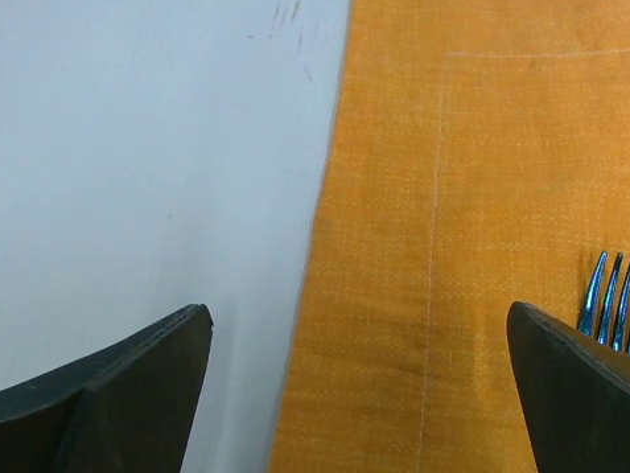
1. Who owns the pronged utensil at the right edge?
The photo can't show who owns it, so I can't tell.
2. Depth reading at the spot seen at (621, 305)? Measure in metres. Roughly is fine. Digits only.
0.17
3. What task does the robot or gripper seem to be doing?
It seems to be reaching toward a fork, perhaps to pick it up.
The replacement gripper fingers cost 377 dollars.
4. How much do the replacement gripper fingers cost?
The replacement gripper fingers cost 377 dollars.
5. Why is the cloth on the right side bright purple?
It isn't purple; it's orange.
